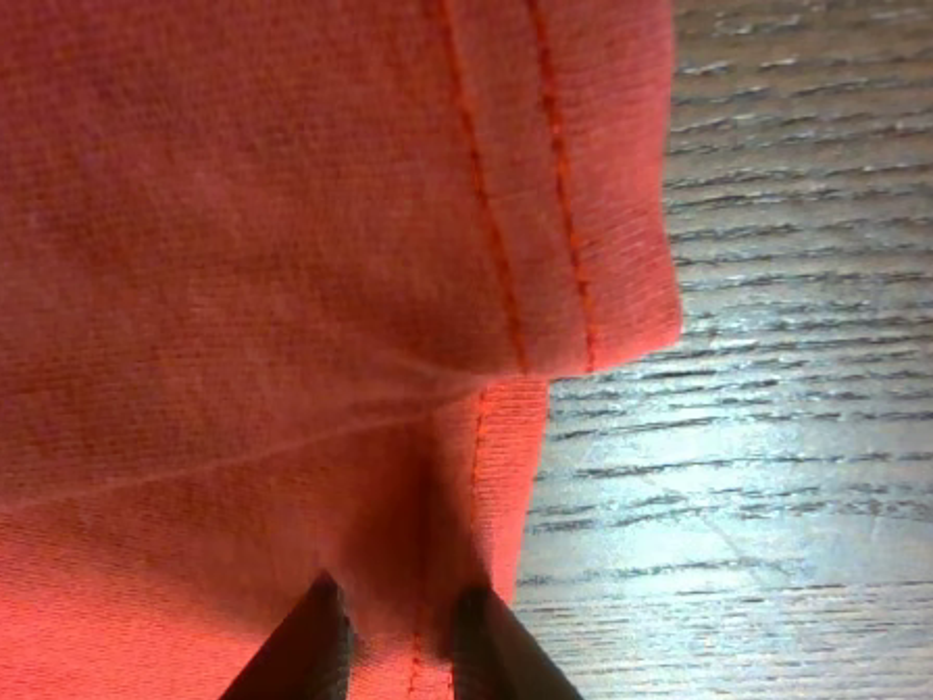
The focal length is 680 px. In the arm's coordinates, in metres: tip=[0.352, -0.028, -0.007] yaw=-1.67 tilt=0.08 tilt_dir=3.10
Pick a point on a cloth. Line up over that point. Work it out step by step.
Cloth: pixel (188, 257)
Spot straight below the gripper: (396, 618)
Error right in the picture ≈ -0.021 m
Error up in the picture ≈ 0.054 m
Picture right, in the arm's axes = (cos(yaw), sin(yaw)) = (cos(-1.67), sin(-1.67)) = (-0.099, -0.995)
Picture up, in the arm's axes = (-sin(yaw), cos(yaw)) = (0.995, -0.099)
Move = error right × picture right + error up × picture up = -0.021 × (-0.099, -0.995) + 0.054 × (0.995, -0.099) = (0.056, 0.016) m
New position = tip + move = (0.352, -0.028) + (0.056, 0.016) = (0.408, -0.012) m
Distance to move = √(0.056² + 0.016²) = 0.058 m
Lined up before the move (within 0.02 m)? 0.058 ≥ 0.02, so no
